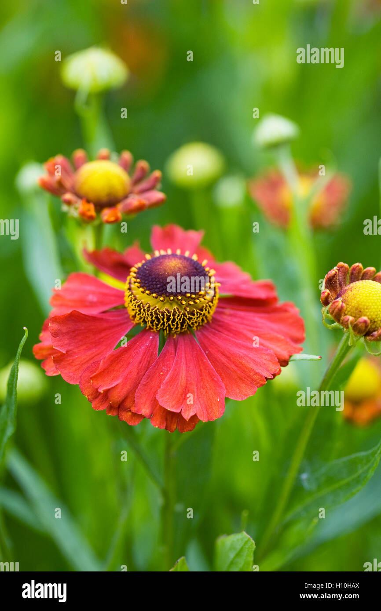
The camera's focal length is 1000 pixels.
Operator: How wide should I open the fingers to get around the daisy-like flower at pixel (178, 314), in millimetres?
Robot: Somewhere near 54 millimetres.
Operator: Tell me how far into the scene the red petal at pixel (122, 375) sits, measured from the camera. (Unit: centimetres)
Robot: Estimated at 19.8 centimetres.
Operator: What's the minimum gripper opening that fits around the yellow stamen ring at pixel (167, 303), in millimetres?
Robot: The yellow stamen ring at pixel (167, 303): about 19 millimetres.
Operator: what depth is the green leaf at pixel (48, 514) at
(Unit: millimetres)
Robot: 247 millimetres, roughly.
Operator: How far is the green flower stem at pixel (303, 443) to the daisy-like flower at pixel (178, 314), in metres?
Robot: Close to 0.038 metres.
